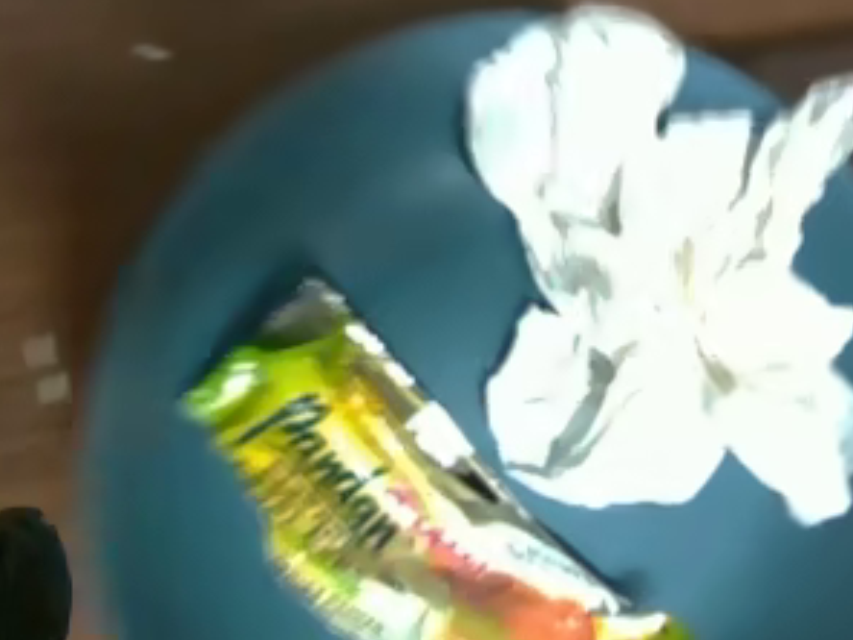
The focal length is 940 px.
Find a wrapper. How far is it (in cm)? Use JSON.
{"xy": [419, 560], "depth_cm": 21.1}
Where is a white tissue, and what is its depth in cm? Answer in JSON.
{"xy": [664, 373], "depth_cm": 23.2}
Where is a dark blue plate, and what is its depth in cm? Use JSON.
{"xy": [335, 188], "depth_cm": 23.1}
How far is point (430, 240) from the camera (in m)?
0.249
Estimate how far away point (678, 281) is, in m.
0.234
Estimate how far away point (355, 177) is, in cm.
23.3
